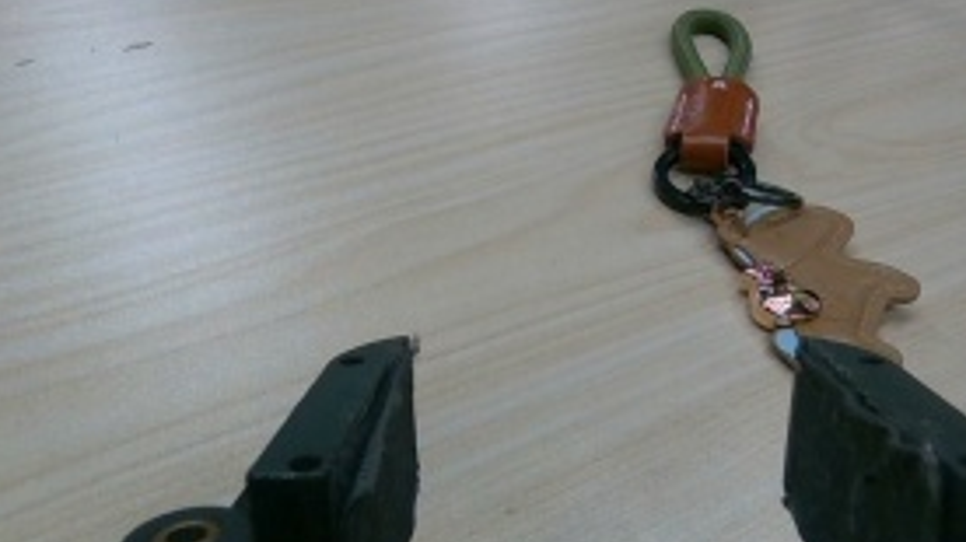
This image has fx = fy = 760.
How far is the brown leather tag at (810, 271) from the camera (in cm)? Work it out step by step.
Physical size ~ 4.4 cm
Edge pixels: (725, 249), (915, 299)
Size in the image = sqrt((915 - 725)**2 + (299 - 249)**2) = 196 px
Distance from the camera = focal length * physical size / size in the image = 760 * 4.4 / 196 = 17.1 cm
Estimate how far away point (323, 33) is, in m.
0.259
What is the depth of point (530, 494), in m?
0.137
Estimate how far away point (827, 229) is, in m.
0.189
